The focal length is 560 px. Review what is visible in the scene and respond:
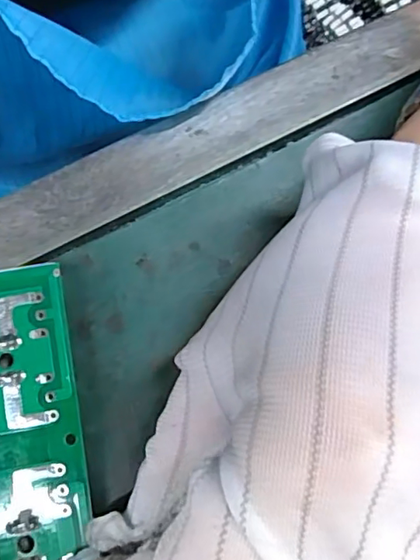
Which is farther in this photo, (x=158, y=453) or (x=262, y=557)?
(x=158, y=453)

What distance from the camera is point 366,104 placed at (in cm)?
20.2

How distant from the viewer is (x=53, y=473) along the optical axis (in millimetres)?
150

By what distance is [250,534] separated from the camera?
0.299 ft

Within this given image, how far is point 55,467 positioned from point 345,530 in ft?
0.294

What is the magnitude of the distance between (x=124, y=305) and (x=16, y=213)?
0.153 ft

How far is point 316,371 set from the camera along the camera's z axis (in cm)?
9.4

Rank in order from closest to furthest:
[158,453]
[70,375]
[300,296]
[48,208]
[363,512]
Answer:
[363,512], [300,296], [158,453], [70,375], [48,208]

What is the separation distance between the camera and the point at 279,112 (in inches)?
7.64

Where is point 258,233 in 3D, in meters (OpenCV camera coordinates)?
(0.016, -0.015, 0.188)

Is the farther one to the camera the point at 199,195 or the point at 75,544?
the point at 199,195

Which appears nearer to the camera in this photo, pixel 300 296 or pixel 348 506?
pixel 348 506

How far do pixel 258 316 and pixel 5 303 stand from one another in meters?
0.084

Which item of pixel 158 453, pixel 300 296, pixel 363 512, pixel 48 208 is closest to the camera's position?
pixel 363 512

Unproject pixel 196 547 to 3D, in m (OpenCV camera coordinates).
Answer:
(-0.002, 0.047, 0.096)

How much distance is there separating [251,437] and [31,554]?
0.087 meters

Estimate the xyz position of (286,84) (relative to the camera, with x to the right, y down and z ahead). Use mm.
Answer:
(26, -67, 198)

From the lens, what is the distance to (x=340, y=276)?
10.9 cm

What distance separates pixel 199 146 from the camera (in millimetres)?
189

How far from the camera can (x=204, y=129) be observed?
191 mm

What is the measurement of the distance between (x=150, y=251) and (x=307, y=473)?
10.8 centimetres

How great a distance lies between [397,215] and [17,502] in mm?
121

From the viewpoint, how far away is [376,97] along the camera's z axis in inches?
7.95
